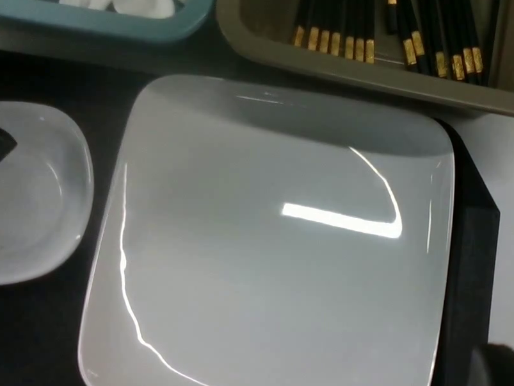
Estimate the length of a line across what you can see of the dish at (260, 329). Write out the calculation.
Physical size ≈ 23.2 cm
Opposite edges: (101, 233), (443, 290)
Apparent size = sqrt((443 - 101)^2 + (290 - 233)^2) = 347 px
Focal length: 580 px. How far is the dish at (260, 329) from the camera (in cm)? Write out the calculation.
Distance from the camera = focal length * physical size / apparent size = 580 * 23.2 / 347 = 38.8 cm
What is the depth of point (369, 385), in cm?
38.2
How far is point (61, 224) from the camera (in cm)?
39.6
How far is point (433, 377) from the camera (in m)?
0.39
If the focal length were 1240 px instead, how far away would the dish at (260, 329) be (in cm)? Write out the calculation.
Distance from the camera = focal length * physical size / apparent size = 1240 * 23.2 / 347 = 82.9 cm
